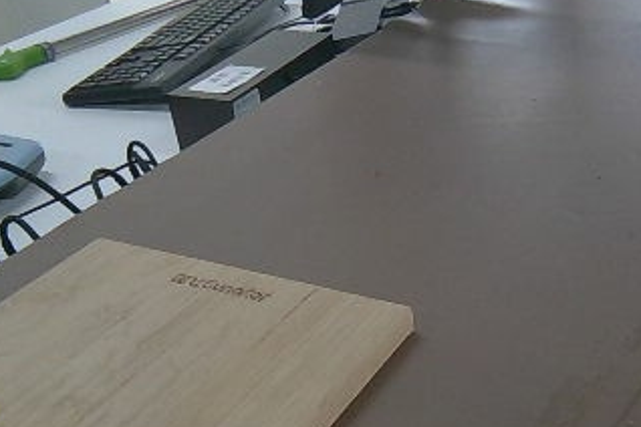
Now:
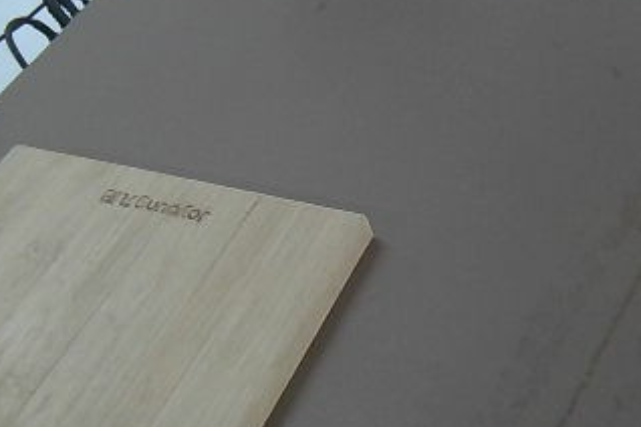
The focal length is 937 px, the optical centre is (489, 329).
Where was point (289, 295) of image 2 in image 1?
[337, 358]
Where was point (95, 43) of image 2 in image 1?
[177, 182]
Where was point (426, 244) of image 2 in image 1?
[462, 339]
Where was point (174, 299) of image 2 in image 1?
[231, 354]
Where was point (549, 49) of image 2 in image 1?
[575, 215]
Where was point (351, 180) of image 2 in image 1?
[397, 289]
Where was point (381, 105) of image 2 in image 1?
[428, 241]
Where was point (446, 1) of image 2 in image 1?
[488, 177]
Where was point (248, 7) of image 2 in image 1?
[316, 168]
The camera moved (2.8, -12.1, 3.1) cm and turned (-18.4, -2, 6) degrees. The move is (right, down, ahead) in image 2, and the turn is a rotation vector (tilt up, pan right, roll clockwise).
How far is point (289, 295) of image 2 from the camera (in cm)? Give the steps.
In image 1: (337, 358)
Lens distortion: small
Corrected for the turn = (337, 358) rotated by (18.4, 2, -6) degrees = (353, 65)
Disparity in y = 65 - 295 = -230 px
Pixels from centre = 65 - 329 = -264 px
Depth = (focal length * move down - pixels from centre * move ahead) / disparity = (937 * (-12.1) - (-264) * 3.1) / (-230) = (-11337.7 - (-818.4)) / (-230) = -10519.3 / (-230) = 45.7 cm
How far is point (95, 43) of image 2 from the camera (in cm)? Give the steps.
In image 1: (177, 182)
Lens distortion: small
Corrected for the turn = (177, 182) rotated by (18.4, 2, -6) degrees = (151, -113)
Disparity in y = -113 - 43 = -156 px
Pixels from centre = -113 - 329 = -442 px
Depth = (focal length * move down - pixels from centre * move ahead) / disparity = (937 * (-12.1) - (-442) * 3.1) / (-156) = (-11337.7 - (-1370.2)) / (-156) = -9967.5 / (-156) = 63.9 cm
